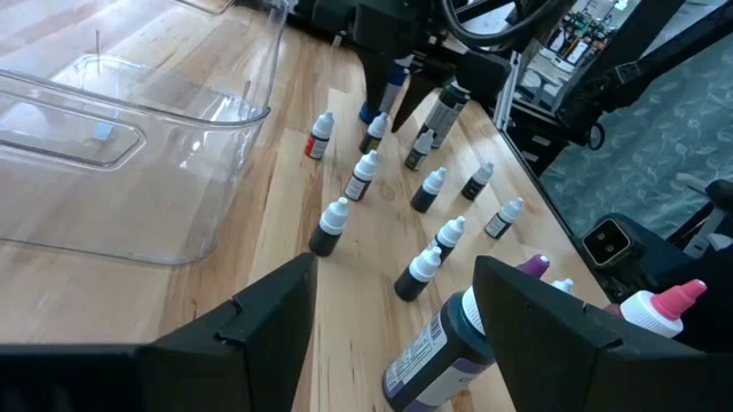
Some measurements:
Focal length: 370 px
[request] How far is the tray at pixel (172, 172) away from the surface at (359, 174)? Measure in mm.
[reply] 144 mm
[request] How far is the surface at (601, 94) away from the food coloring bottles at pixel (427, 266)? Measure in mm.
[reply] 710 mm
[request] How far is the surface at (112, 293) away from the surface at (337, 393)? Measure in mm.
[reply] 129 mm
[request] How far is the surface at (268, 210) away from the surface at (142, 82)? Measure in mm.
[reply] 183 mm
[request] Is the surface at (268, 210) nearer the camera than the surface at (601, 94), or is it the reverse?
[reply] the surface at (268, 210)
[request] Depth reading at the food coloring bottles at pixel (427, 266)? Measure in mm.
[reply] 251 mm
